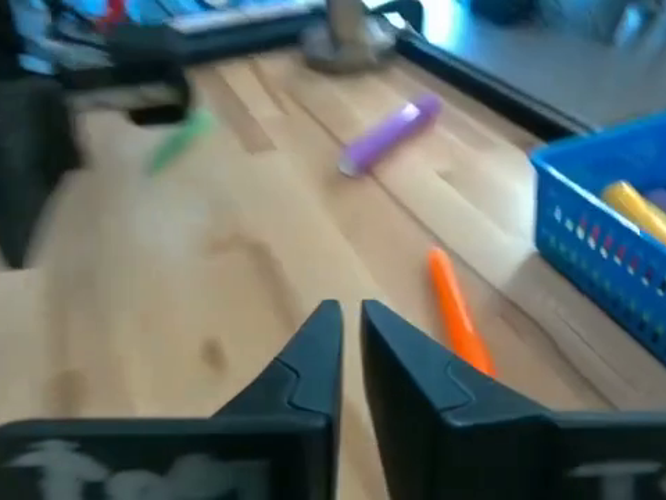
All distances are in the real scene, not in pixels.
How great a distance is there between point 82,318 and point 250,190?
5.23 inches

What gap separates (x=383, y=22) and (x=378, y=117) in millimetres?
163

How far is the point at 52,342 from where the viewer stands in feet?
0.721

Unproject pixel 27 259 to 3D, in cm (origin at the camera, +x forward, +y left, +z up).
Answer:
(18.3, 12.8, -0.4)

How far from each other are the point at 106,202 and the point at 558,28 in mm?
3313

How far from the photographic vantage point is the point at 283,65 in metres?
0.474

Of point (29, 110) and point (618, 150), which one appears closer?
point (29, 110)

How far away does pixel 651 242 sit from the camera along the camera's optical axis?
18.2 centimetres

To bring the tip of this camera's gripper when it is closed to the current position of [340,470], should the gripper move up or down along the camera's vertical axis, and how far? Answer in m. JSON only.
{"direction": "down", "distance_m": 0.068}

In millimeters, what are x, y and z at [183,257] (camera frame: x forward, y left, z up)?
(263, 88, -4)

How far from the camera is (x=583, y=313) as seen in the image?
0.227 meters

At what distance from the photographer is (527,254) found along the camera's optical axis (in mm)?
258

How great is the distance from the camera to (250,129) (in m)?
0.374

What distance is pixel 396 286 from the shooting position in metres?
0.243

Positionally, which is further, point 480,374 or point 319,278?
point 319,278

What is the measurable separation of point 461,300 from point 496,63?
8.707 feet

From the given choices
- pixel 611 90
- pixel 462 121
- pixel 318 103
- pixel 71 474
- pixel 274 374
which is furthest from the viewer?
pixel 611 90

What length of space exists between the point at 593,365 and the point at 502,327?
40 millimetres

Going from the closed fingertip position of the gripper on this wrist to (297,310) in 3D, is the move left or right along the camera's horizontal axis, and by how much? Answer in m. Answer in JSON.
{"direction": "left", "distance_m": 0.024}

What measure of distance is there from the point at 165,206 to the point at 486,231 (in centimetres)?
20.6

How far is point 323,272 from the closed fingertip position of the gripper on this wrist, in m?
0.142

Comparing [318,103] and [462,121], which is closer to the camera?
[462,121]

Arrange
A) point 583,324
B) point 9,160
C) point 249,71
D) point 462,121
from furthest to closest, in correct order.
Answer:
point 249,71
point 462,121
point 583,324
point 9,160

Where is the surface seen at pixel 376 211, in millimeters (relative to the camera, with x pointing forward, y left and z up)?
(290, -27, 24)

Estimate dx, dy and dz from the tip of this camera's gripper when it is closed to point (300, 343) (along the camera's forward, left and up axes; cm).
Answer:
(-3.0, 1.2, 0.1)

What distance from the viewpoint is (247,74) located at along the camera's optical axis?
1.504 feet

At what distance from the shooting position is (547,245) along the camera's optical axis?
0.246 meters
